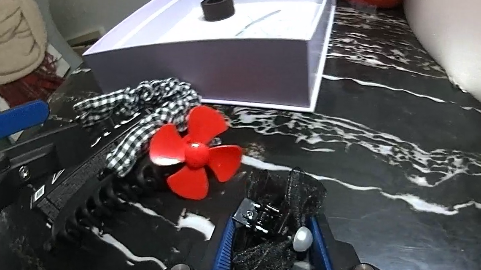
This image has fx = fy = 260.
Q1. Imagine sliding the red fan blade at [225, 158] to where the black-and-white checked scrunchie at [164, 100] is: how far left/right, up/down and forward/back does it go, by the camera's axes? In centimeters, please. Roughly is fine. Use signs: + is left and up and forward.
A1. 5, 4, 1

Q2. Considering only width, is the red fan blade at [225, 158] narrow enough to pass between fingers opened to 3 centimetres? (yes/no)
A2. Yes

